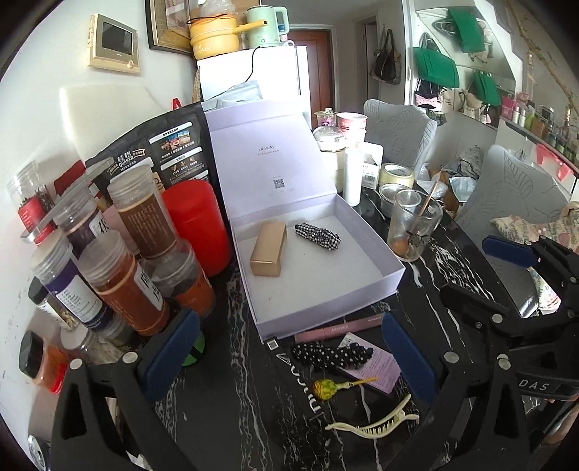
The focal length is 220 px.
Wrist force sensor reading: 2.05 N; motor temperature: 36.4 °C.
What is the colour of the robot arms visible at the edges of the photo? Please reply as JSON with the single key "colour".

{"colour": "black"}

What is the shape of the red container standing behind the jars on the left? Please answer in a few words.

Roughly cylindrical

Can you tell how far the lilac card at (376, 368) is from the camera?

About 228 millimeters.

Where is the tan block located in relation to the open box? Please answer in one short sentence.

The tan block is inside the open box.

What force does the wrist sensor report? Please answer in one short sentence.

The wrist sensor reports a force of 2.05 N.

